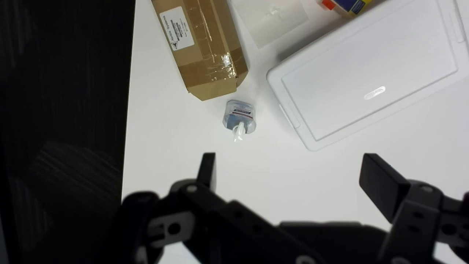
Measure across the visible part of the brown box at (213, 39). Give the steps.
True span ≈ 14.4 cm
Opposite edges: (172, 52), (237, 32)
Span in pixels = √((237 − 172)² + (52 − 32)²) = 68 px
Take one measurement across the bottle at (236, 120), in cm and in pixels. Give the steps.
True span ≈ 7.2 cm
Opposite edges: (223, 117), (255, 125)
Span in pixels = √((255 − 223)² + (125 − 117)²) = 33 px
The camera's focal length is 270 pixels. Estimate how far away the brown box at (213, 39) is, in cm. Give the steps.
Distance = focal length × true span / span in pixels = 270 × 14.4 / 68 = 57.2 cm
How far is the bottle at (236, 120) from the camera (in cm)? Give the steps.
Distance = focal length × true span / span in pixels = 270 × 7.2 / 33 = 58.9 cm
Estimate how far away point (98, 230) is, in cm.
187.9
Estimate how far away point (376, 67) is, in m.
0.502
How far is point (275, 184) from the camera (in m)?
0.757
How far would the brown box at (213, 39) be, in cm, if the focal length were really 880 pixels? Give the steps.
Distance = focal length × true span / span in pixels = 880 × 14.4 / 68 = 186.4 cm
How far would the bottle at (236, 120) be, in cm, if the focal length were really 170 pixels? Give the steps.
Distance = focal length × true span / span in pixels = 170 × 7.2 / 33 = 37.1 cm
